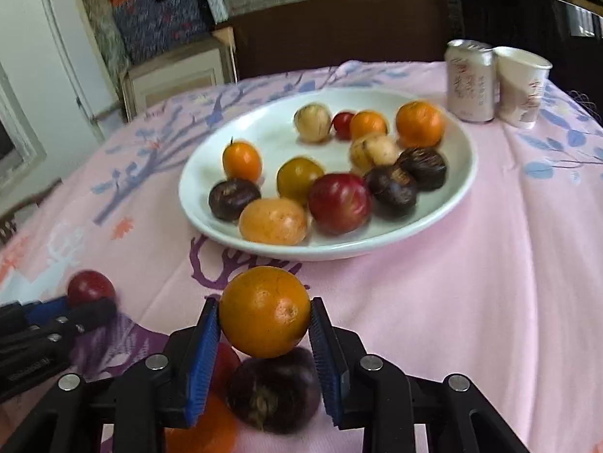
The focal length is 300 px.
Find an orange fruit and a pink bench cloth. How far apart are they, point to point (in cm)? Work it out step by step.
Orange fruit: at (264, 303), depth ~ 11.1 cm
Pink bench cloth: at (516, 299), depth ~ 12.7 cm
Difference across the image ~ 14.9 cm
Depth difference = 12.7 - 11.1 = 1.6 cm
Straight-line distance = sqrt(difference across the image**2 + depth difference**2) = sqrt(14.9**2 + 1.6**2) = 15.0 cm
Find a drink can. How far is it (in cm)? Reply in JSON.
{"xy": [470, 59], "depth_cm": 22.4}
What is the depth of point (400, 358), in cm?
13.4
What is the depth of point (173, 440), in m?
0.10
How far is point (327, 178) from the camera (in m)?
0.18
